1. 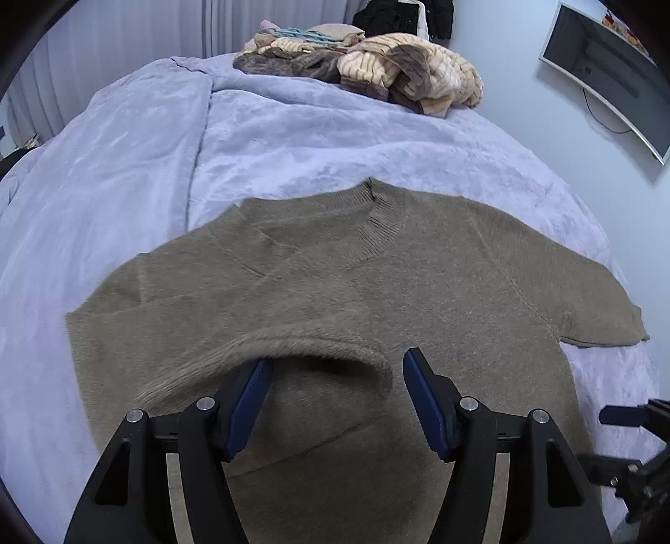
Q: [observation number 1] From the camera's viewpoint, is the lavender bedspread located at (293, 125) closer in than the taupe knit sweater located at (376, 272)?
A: No.
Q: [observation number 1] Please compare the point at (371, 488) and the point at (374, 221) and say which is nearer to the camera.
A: The point at (371, 488).
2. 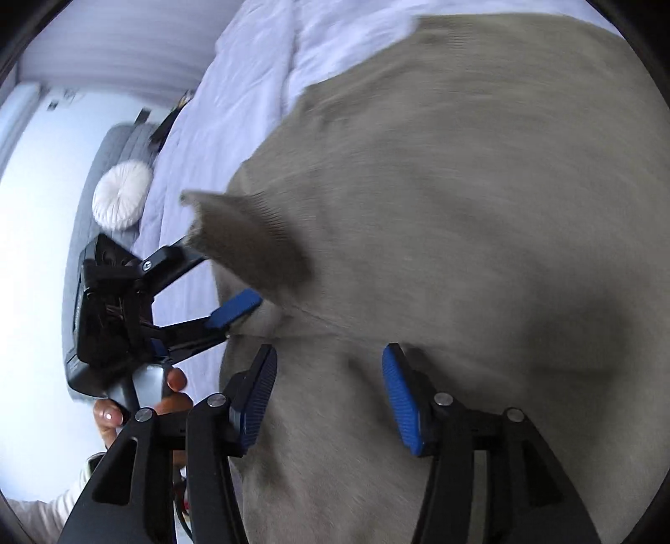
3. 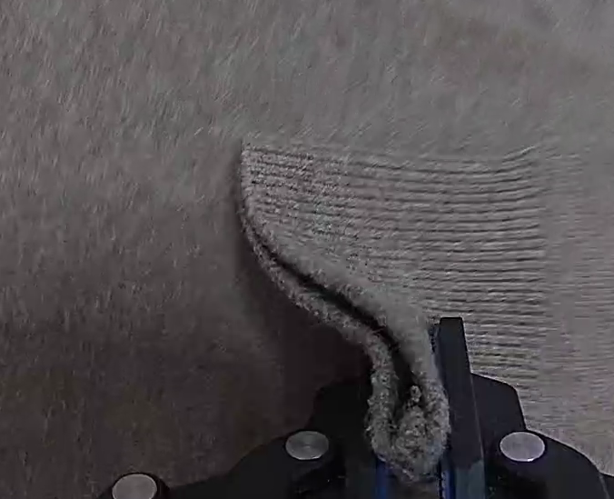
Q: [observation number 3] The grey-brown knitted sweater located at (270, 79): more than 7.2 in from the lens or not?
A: No.
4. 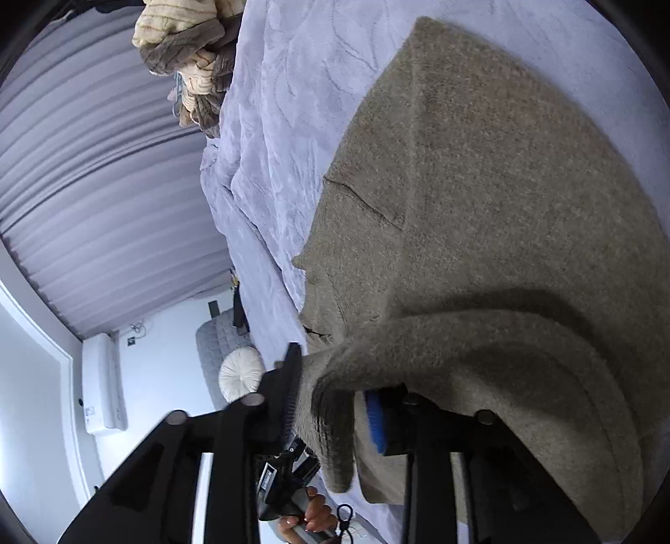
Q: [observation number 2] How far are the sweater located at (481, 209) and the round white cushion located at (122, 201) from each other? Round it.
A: 55 in.
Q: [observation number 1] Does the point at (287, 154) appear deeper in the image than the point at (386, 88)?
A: No.
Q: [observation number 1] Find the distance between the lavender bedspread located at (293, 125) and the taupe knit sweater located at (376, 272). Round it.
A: 11 in.
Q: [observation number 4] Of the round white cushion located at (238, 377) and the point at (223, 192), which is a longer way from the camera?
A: The round white cushion located at (238, 377).
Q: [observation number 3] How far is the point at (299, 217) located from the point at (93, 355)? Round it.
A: 2 in.
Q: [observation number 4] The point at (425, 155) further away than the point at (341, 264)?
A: No.
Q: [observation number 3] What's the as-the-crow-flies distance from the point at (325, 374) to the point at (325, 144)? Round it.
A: 2 in.
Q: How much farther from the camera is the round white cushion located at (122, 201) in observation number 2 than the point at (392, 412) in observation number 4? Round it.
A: 33 in.
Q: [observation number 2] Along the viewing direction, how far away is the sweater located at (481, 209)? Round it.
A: 4 in.
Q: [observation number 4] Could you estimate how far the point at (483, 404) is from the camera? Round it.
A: 3 in.
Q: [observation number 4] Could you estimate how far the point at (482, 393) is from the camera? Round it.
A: 3 in.
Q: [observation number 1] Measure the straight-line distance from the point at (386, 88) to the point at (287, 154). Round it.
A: 13 in.
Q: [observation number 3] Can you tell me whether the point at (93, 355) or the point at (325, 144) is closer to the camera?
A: The point at (93, 355).
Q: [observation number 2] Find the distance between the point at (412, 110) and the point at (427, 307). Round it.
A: 4 in.
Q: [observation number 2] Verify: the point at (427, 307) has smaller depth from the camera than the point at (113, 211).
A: Yes.
